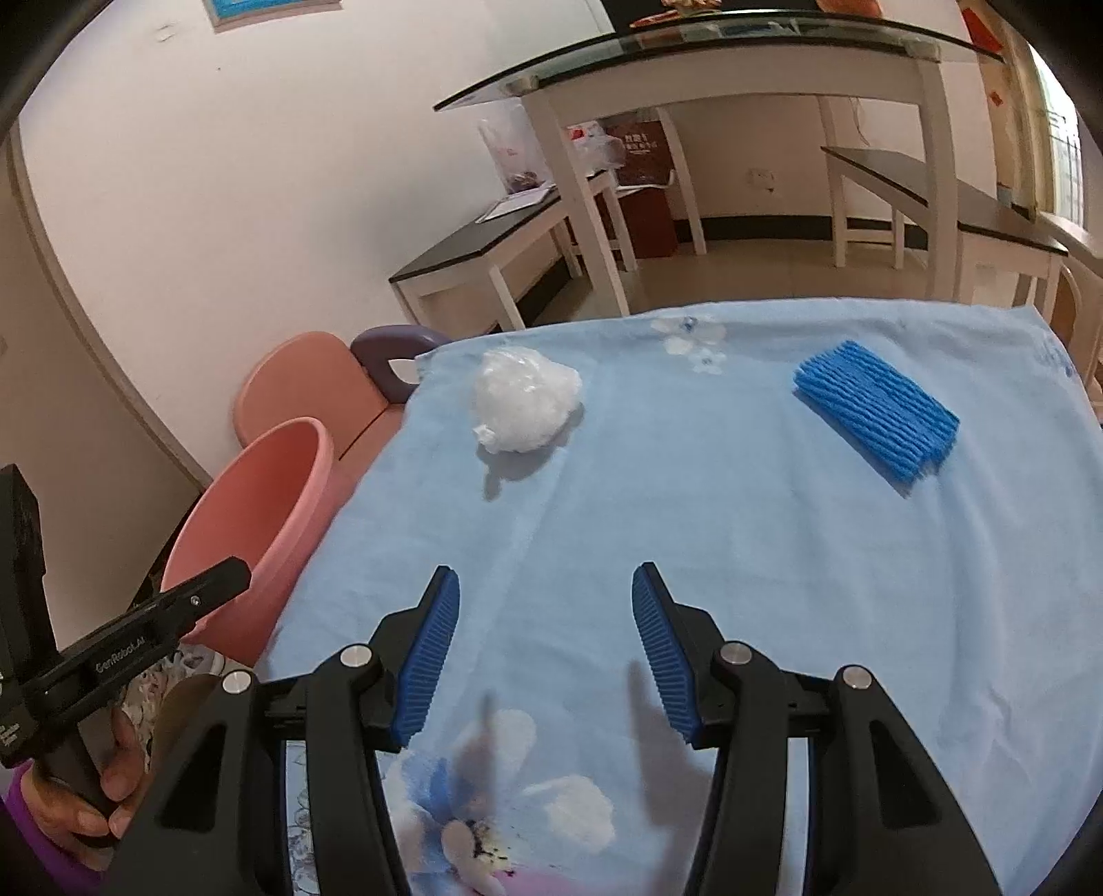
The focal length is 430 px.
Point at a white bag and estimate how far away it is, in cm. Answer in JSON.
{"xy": [525, 400], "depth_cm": 21.8}
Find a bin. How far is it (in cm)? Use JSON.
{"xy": [262, 497], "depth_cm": 37.1}
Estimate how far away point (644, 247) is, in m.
1.553
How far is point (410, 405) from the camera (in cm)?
31.9
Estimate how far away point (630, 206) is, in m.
1.437
